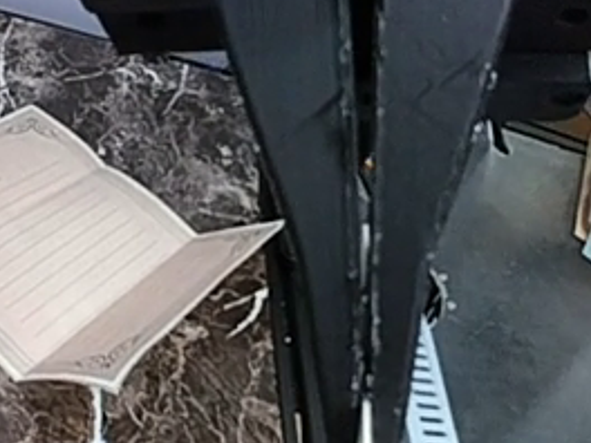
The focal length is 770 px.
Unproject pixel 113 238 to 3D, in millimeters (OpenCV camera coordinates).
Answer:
(-123, 12, 511)

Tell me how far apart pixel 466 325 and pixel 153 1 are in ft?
1.659

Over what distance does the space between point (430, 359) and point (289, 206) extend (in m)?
0.461

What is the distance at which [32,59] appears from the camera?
0.624m

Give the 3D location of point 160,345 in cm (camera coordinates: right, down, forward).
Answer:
(-8.4, 7.7, 46.8)

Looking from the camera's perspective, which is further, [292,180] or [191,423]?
[191,423]

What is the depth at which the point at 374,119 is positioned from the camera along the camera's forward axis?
108 millimetres

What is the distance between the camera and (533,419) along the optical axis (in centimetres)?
54.2

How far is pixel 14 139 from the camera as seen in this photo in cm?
53.8

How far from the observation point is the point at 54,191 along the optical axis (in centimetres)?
52.0

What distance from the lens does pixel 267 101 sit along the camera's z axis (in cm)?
10.7

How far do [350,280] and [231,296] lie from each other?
0.419m

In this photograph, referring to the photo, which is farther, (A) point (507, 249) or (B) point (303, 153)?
(A) point (507, 249)

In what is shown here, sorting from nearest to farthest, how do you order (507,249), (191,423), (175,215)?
(191,423), (175,215), (507,249)

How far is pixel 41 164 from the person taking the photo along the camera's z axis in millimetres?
532

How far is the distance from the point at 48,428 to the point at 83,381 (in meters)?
0.039

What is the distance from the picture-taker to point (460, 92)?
4.10 inches

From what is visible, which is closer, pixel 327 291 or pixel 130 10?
pixel 327 291

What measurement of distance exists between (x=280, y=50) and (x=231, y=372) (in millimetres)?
389

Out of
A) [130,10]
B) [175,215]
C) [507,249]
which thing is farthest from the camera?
[507,249]

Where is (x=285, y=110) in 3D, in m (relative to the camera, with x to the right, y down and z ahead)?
(-0.001, -0.015, 0.107)

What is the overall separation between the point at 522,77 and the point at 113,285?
37.9 centimetres

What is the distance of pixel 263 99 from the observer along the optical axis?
0.352 feet
